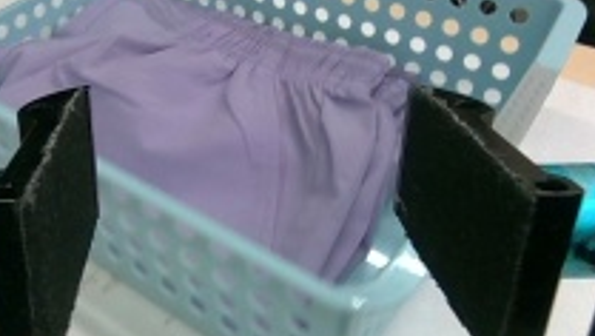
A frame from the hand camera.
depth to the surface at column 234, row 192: 11.0 inches
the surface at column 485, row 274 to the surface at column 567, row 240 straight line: 0.5 inches
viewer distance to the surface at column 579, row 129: 14.5 inches
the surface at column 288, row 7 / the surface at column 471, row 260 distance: 12.0 inches
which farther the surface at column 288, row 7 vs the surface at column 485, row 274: the surface at column 288, row 7
